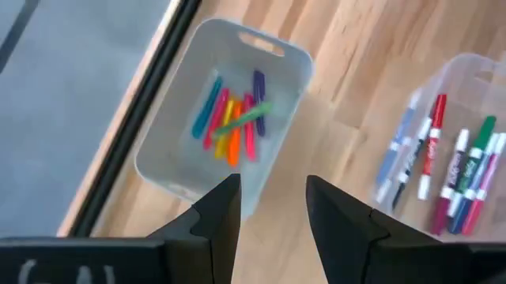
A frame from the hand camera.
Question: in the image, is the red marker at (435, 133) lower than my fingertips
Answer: no

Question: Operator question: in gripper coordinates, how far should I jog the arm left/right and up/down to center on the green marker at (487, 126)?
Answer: right by 27.4 cm, down by 3.0 cm

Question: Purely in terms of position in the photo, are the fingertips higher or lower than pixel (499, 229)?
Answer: higher

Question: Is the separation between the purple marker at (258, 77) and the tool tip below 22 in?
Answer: yes

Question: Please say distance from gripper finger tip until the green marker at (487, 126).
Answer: 34.3 cm

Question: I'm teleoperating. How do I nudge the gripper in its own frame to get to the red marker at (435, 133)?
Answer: right by 20.7 cm, down by 3.7 cm, forward by 19.7 cm

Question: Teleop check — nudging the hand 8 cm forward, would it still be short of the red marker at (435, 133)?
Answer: yes

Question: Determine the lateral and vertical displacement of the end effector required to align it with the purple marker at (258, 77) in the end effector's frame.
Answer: left by 0.6 cm, up by 2.4 cm

